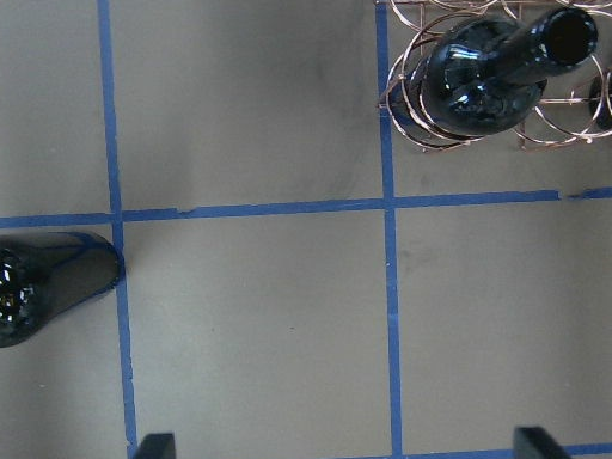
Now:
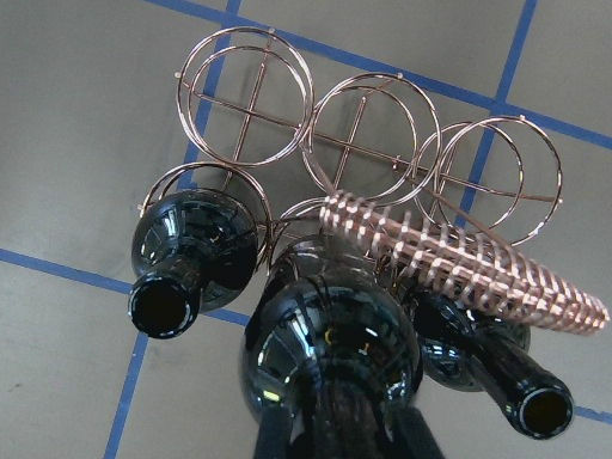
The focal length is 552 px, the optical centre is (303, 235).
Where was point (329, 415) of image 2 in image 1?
moved
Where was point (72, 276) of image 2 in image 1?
[310, 209]
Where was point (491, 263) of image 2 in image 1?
out of view
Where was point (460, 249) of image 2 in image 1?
out of view
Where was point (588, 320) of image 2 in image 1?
out of view
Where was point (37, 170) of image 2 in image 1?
[252, 122]
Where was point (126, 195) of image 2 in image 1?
[336, 118]
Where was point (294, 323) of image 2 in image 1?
out of view
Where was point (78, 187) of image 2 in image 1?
[291, 125]
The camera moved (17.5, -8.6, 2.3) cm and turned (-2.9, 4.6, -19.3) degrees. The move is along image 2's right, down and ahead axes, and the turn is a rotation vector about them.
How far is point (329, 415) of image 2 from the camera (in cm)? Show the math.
In image 1: it moved, so can't triangulate
Depth ≈ 15.2 cm
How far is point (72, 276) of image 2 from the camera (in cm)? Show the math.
In image 1: (310, 209)
Lens distortion: small
Without the rotation = (310, 209) rotated by (2.9, -4.6, 19.3) degrees = (279, 178)
Disparity in x = 279 − 72 = 207 px
Pixels from centre = 279 − 303 = -24 px
Depth = (focal length × move right − pixels from centre × move ahead) ÷ disparity = (552 × 17.5 − (-24) × 2.3) ÷ 207 = (9660 − (-55.2)) ÷ 207 = 9715.2 ÷ 207 = 46.9 cm
